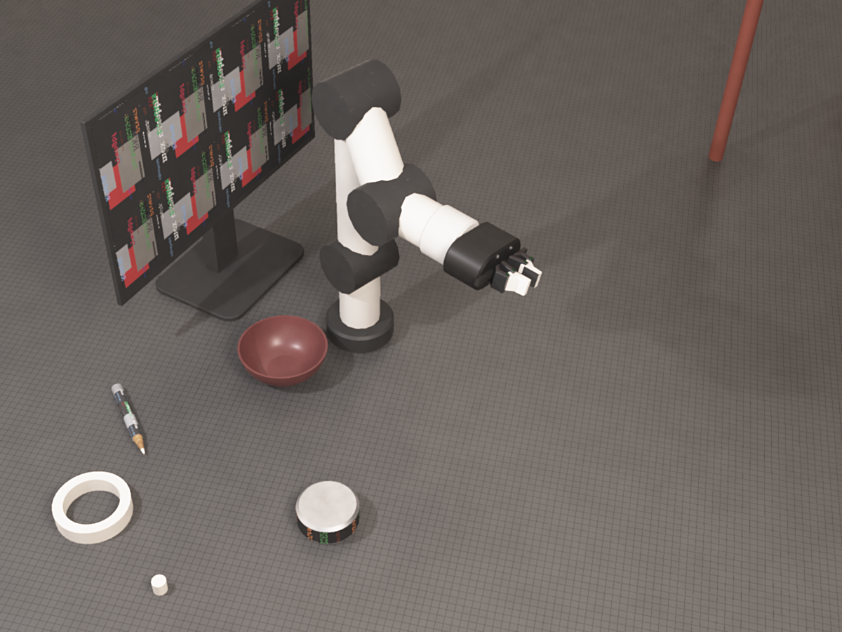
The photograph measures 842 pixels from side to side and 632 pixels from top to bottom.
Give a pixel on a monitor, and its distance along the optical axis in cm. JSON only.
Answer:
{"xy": [205, 161], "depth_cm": 170.8}

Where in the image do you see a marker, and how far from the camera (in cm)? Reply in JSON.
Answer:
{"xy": [128, 416], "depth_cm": 163.7}

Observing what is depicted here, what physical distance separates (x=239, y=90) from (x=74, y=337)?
466 millimetres

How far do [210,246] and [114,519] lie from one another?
0.525 m

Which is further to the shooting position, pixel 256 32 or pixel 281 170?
pixel 281 170

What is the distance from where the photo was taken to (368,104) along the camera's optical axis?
1.478m

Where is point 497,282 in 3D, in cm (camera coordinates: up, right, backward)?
(4.1, 9.5, -140.4)

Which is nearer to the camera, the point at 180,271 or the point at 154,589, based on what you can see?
the point at 154,589

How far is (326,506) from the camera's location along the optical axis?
1507mm

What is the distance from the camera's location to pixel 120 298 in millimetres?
1644

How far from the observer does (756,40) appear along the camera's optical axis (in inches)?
99.49

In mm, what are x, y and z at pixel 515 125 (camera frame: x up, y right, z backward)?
(380, 188, -2248)

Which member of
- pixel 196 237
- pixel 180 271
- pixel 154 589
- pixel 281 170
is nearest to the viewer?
pixel 154 589

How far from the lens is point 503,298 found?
6.140 ft

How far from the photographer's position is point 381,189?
57.30 inches

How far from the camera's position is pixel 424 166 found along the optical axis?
84.11 inches

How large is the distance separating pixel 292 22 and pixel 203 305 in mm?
473

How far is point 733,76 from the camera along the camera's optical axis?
2.053 metres

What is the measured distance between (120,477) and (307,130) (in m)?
0.701
